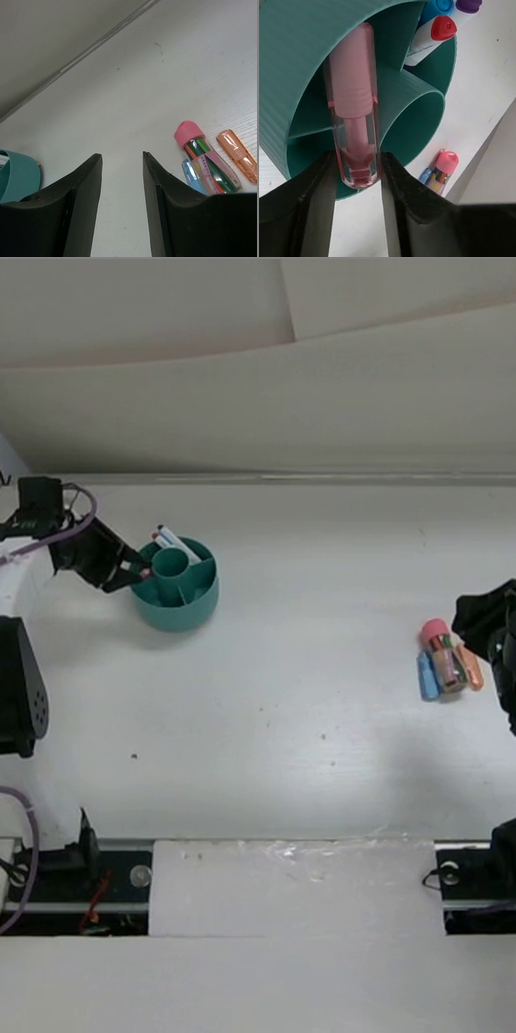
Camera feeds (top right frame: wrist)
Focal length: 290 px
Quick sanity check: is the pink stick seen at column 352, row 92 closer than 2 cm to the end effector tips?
no

